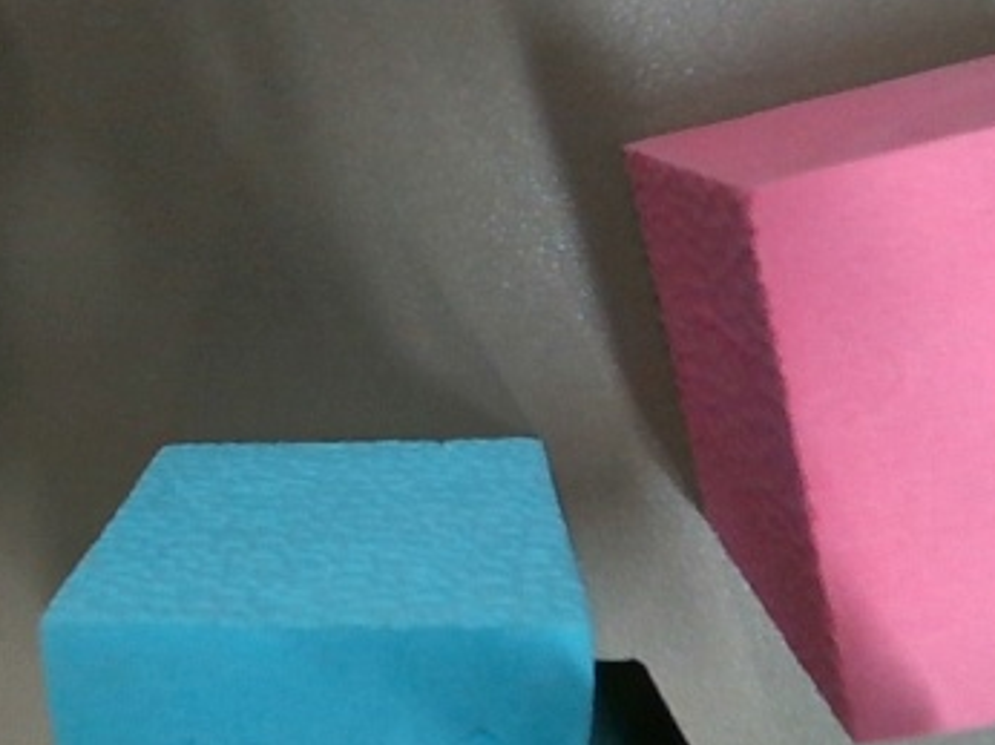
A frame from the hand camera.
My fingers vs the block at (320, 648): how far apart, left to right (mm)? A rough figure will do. Right: 7 mm.
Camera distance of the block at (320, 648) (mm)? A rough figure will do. 112 mm.
